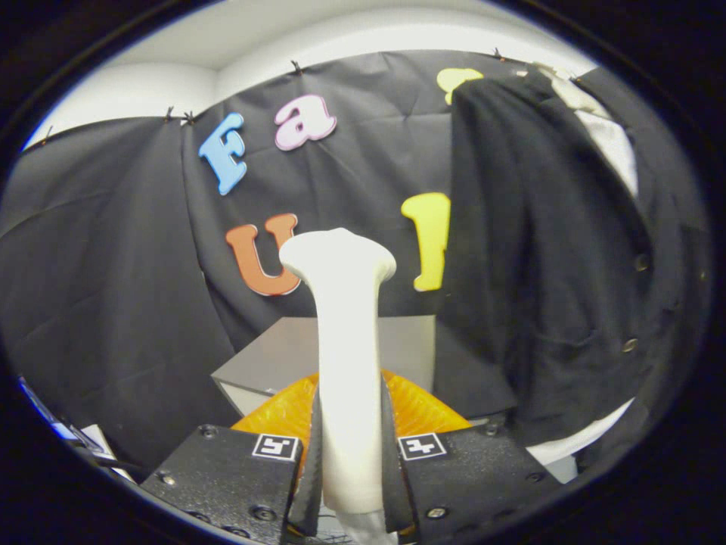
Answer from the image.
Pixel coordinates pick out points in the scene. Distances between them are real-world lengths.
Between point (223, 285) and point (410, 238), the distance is 0.63 meters.
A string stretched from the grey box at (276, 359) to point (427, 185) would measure 0.61 meters.
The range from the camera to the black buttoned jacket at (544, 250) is 0.19 meters.
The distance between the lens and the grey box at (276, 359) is 0.42 meters.
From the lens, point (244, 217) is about 0.70 meters away.
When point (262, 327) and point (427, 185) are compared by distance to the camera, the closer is point (427, 185).
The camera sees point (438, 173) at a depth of 0.60 meters.
